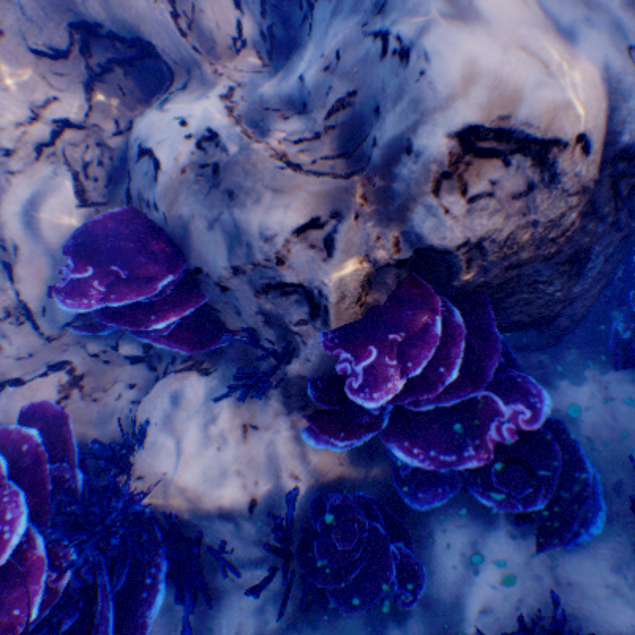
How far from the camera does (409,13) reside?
9.12ft

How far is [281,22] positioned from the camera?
435 centimetres

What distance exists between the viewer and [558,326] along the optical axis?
4.29 metres

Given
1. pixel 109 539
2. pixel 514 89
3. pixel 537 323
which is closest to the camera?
pixel 514 89

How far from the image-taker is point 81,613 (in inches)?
117

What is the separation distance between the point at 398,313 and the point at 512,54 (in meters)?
1.54

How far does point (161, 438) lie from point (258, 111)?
2377 mm

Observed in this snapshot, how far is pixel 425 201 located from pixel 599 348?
2.75m

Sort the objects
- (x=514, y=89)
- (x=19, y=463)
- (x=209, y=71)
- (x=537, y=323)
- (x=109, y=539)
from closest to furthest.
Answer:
1. (x=514, y=89)
2. (x=109, y=539)
3. (x=19, y=463)
4. (x=537, y=323)
5. (x=209, y=71)

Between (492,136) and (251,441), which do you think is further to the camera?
(251,441)

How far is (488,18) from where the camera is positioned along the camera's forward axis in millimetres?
2674

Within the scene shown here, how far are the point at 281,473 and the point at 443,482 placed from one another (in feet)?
3.65

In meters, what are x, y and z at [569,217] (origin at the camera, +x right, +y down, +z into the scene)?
(1.46, -0.58, 2.83)

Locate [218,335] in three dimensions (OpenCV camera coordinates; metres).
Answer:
(-0.69, 0.12, 3.63)

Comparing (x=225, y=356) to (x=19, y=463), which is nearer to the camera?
(x=19, y=463)

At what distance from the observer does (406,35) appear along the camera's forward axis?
9.08 ft

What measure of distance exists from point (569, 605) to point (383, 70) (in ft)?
11.2

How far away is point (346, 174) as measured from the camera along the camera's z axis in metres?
3.11

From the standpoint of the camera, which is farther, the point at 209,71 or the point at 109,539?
the point at 209,71

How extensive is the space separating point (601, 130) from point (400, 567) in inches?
114

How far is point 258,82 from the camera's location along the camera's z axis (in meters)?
3.69

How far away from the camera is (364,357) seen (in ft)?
9.88

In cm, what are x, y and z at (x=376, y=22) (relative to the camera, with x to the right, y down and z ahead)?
(36, -178, 300)
